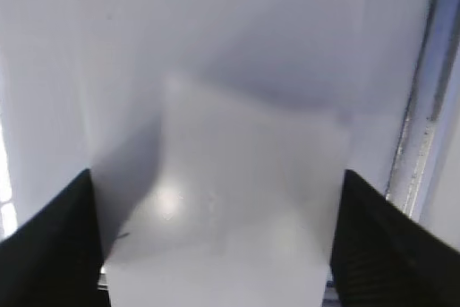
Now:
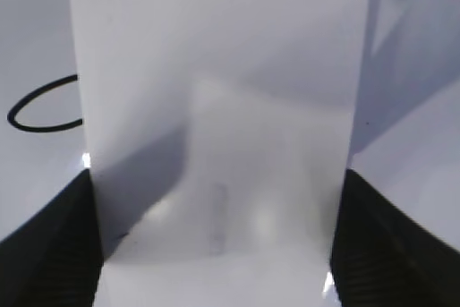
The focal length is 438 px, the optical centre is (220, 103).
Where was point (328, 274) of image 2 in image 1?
moved
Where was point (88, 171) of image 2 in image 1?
on the gripper
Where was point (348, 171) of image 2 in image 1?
on the gripper
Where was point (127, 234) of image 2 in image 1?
moved
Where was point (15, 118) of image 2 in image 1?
out of view
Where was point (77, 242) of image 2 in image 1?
on the gripper
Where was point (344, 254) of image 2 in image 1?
on the gripper
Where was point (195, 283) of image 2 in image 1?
out of view
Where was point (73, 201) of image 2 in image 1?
on the gripper
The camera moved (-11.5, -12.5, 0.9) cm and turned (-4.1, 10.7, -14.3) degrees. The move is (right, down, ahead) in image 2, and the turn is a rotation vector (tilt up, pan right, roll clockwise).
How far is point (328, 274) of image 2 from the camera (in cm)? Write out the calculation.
Match in image 1: it moved, so can't triangulate
Depth by eye ≈ 11.7 cm
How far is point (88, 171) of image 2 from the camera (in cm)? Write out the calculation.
Match in image 1: it moves with the camera, so can't triangulate
Depth by eye ≈ 11.1 cm
